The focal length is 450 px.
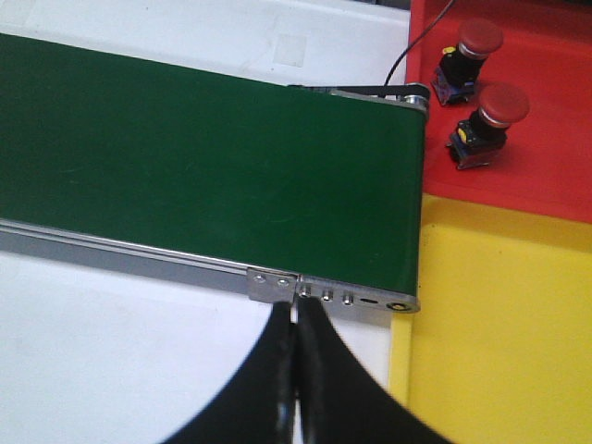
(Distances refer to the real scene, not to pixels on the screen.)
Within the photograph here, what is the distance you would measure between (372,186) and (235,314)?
14.0cm

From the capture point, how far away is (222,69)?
446 mm

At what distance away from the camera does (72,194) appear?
302 millimetres

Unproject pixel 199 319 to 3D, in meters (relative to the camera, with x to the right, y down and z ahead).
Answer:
(-0.070, 0.081, 0.343)

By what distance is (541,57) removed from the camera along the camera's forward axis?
0.483 meters

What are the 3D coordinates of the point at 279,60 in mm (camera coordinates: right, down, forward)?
(-13, -151, 457)

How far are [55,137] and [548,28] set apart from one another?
1.614ft

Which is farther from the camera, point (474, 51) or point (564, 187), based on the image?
point (564, 187)

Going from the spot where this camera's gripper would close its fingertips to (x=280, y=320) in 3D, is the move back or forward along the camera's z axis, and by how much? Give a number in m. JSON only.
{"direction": "back", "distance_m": 0.017}

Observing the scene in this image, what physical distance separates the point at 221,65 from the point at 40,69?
0.163 m

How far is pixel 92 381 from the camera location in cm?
31.9

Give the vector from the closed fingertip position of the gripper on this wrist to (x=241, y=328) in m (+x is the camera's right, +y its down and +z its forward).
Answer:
(-0.041, 0.056, 0.226)

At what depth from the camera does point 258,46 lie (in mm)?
463

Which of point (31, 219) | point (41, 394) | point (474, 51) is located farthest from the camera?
point (474, 51)

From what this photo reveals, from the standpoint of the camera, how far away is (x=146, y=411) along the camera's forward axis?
0.313 m

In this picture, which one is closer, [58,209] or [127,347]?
[58,209]

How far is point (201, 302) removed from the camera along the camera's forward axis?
1.143 feet

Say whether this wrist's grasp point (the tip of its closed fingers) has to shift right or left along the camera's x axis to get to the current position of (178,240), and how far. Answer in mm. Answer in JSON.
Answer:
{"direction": "left", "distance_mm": 77}

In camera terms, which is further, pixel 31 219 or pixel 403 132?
pixel 403 132

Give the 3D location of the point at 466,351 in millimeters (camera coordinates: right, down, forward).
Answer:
(130, 105, 344)

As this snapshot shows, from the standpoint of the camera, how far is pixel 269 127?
1.106 feet

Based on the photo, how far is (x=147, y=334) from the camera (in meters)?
0.336

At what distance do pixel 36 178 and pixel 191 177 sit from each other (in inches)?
3.96

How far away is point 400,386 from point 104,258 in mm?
240

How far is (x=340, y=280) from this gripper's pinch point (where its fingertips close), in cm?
17.7

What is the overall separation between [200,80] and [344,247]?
0.169 meters

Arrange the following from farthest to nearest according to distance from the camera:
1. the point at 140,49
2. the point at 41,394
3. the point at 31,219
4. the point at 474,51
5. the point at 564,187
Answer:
the point at 140,49
the point at 564,187
the point at 474,51
the point at 41,394
the point at 31,219
